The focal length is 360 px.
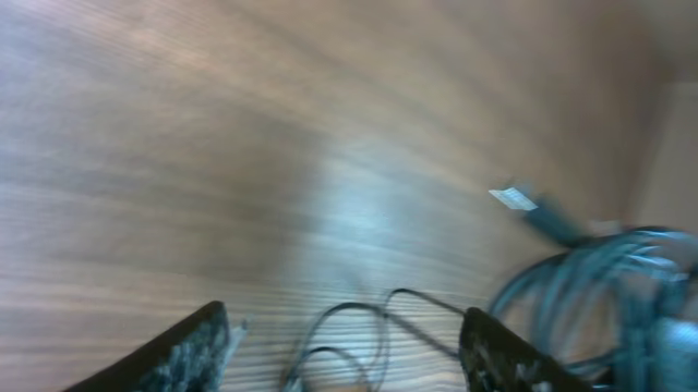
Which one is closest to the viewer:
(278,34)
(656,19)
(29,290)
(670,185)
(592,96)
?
(29,290)

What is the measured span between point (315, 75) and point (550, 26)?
1.141ft

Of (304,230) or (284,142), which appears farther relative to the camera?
(304,230)

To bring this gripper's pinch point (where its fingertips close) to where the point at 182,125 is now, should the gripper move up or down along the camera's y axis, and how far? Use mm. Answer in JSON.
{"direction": "up", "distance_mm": 78}

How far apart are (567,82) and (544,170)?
0.414 ft

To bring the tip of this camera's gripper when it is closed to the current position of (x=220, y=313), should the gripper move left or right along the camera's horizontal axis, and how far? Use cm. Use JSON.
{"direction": "left", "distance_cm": 3.2}

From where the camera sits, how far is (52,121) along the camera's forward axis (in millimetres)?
182

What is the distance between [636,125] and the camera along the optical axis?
665 mm

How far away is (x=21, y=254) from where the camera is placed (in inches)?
7.25

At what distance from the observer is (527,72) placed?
1.392 feet

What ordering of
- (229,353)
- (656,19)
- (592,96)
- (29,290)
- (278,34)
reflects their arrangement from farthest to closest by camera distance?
(656,19)
(592,96)
(229,353)
(278,34)
(29,290)

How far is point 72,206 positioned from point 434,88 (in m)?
0.297

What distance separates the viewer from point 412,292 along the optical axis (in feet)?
1.220

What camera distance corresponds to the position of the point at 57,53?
17.9 cm

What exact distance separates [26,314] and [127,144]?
4.17 inches

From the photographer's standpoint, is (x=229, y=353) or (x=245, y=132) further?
(x=229, y=353)

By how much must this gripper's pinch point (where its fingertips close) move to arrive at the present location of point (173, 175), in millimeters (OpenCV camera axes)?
(-109, -47, 125)

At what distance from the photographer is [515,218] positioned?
46.6cm

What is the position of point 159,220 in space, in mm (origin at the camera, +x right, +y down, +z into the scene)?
(-119, 15, 220)

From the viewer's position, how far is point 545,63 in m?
0.445

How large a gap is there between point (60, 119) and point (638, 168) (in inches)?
35.89

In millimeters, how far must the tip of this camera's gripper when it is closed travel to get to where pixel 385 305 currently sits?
270

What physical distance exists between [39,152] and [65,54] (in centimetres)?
5.3

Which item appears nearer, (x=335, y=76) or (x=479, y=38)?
(x=335, y=76)

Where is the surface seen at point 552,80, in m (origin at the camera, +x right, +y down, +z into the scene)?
(0.266, -0.154, 0.461)

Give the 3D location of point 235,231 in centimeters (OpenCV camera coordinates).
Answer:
(-8.1, 2.4, 24.9)

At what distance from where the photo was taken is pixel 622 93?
60.1cm
